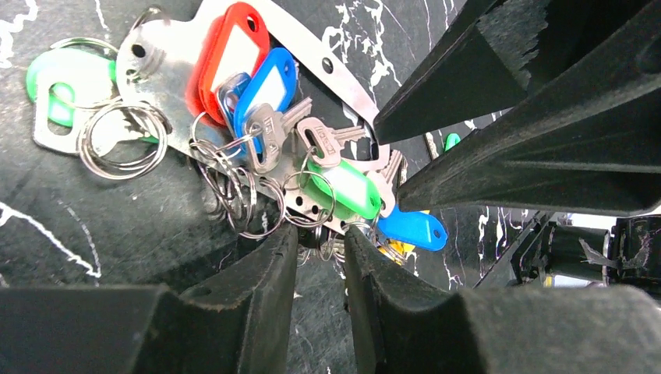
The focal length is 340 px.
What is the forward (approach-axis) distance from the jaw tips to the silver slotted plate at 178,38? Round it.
Approx. 0.03 m.
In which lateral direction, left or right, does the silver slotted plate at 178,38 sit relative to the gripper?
Left.
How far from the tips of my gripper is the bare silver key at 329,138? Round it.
Approx. 0.04 m.
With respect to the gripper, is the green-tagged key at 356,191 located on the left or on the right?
Right.
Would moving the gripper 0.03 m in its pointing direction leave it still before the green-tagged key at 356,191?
No.
